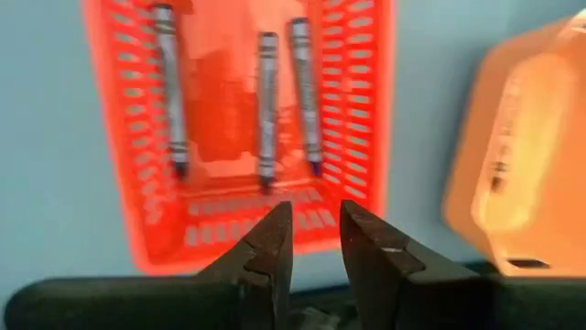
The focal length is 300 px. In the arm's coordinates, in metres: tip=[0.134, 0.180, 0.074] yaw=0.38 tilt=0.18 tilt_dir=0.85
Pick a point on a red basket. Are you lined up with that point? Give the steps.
Red basket: at (188, 220)
Spot straight below the gripper: (290, 161)
Offset right in the image ~ -0.058 m
Offset up in the image ~ -0.024 m
Image right, in the arm's axes = (cos(yaw), sin(yaw)) = (cos(0.38), sin(0.38)) = (0.929, 0.371)
Image up, in the arm's axes = (-sin(yaw), cos(yaw)) = (-0.371, 0.929)
Move = offset right * image right + offset up * image up = -0.058 * (0.929, 0.371) + (-0.024) * (-0.371, 0.929) = (-0.045, -0.044) m
New position = tip + move = (0.134, 0.180) + (-0.045, -0.044) = (0.089, 0.136) m
Length of the move = sqrt((-0.045)**2 + (-0.044)**2) = 0.063 m
Lined up (within 0.02 m)? 0.063 >= 0.02, so no
